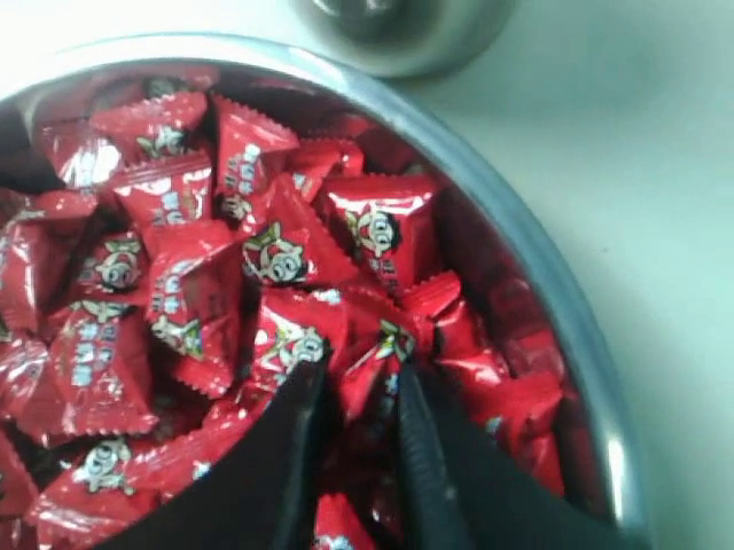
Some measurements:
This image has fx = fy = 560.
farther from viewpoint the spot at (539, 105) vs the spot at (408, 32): The spot at (539, 105).
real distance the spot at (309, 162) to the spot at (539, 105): 70 mm.
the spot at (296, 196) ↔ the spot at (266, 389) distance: 46 mm.
